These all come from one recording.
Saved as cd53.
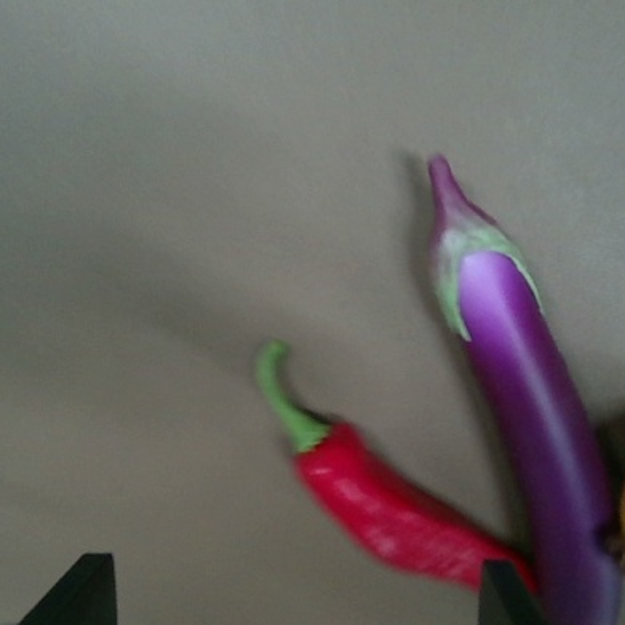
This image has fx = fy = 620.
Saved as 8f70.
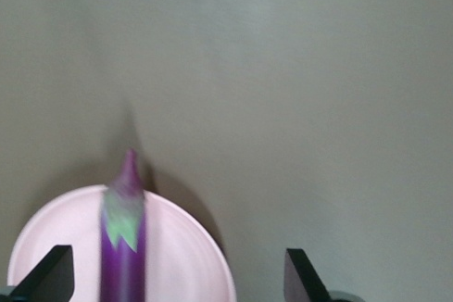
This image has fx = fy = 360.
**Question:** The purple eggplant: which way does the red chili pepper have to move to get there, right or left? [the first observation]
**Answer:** right

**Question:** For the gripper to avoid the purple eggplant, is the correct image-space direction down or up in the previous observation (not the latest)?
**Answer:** down

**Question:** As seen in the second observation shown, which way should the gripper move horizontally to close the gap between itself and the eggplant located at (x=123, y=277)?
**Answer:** left

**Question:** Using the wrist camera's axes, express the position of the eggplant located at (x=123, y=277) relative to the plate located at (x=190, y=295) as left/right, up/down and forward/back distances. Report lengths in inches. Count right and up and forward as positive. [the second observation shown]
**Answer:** (-2, 1, -2)

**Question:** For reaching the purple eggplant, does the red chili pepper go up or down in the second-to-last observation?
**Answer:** up

